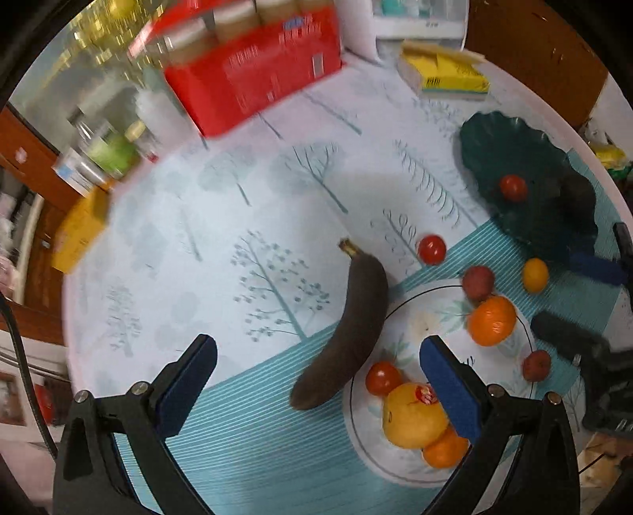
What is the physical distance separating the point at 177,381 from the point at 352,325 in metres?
0.130

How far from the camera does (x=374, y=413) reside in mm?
176

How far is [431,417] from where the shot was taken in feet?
0.424

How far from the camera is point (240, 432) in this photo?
187 millimetres

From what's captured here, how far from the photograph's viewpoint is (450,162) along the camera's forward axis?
23.8cm

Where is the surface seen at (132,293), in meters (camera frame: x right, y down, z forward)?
(-0.245, 0.034, 0.259)

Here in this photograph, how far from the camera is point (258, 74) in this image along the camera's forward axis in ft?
0.833

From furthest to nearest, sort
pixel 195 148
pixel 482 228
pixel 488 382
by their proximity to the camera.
pixel 195 148, pixel 482 228, pixel 488 382

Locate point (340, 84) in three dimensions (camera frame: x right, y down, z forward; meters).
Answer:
(0.043, -0.305, 0.318)

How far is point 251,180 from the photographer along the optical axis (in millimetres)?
275

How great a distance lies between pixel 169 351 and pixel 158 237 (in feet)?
0.501

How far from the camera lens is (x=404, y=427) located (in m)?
0.132

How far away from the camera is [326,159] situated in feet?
0.871

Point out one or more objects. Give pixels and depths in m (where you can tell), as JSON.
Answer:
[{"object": "tree-patterned tablecloth", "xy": [245, 221], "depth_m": 0.257}, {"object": "red sticker", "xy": [426, 395], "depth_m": 0.141}, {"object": "little yellow-orange citrus", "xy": [535, 275]}, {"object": "small red tomato", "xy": [382, 378], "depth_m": 0.166}]

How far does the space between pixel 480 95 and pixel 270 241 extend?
0.411m

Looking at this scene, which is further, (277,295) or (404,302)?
(277,295)

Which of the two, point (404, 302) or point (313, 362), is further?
point (404, 302)

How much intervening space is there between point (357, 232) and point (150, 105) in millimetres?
380
